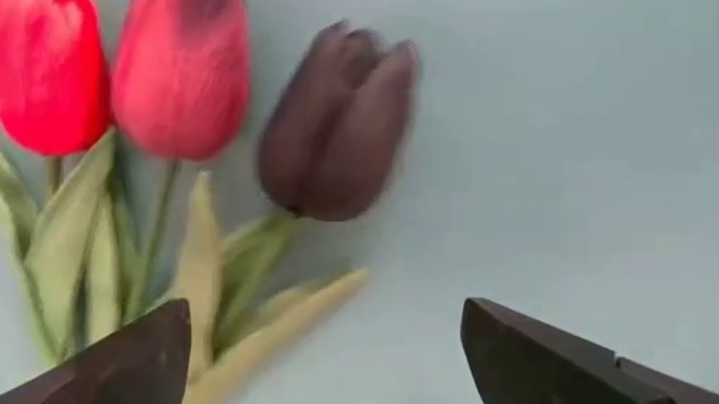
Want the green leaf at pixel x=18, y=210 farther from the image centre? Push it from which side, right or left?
right
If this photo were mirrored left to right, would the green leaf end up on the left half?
no
